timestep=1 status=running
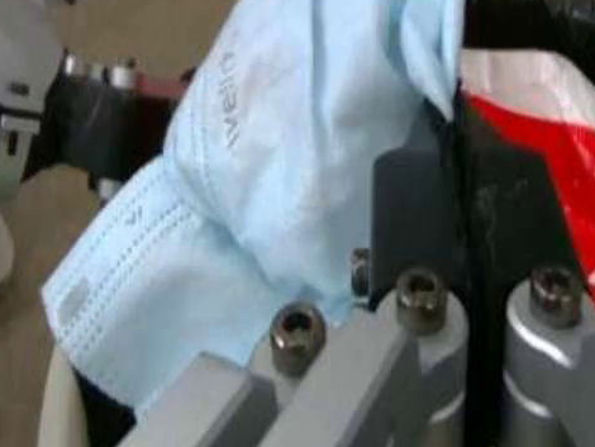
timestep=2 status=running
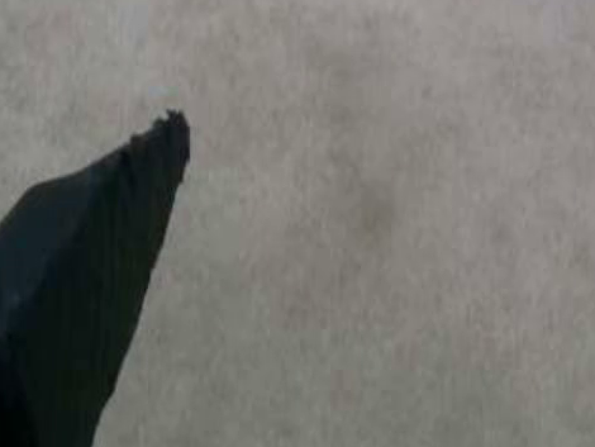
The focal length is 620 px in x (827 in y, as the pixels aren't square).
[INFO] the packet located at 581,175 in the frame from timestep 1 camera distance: 17.9 centimetres
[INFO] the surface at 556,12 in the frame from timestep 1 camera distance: 23.8 centimetres
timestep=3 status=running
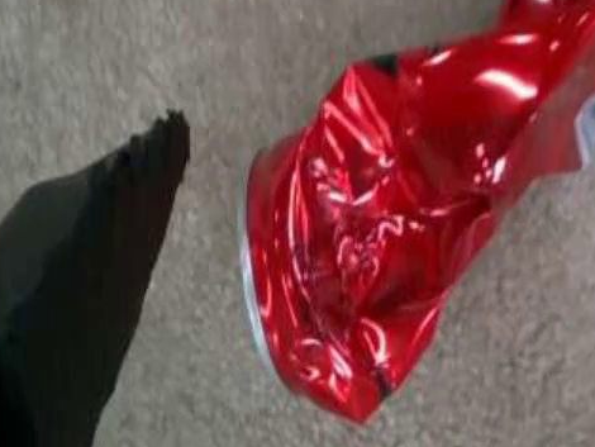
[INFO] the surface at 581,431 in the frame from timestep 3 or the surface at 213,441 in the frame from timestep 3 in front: the surface at 581,431 in the frame from timestep 3
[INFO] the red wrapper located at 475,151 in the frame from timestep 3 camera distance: 13.6 centimetres
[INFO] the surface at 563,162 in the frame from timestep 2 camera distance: 59.7 centimetres
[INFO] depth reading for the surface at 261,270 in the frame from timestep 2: 57.2 centimetres
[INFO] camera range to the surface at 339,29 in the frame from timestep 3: 19.8 centimetres
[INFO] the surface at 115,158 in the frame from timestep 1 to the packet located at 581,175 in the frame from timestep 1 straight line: 16.4 centimetres
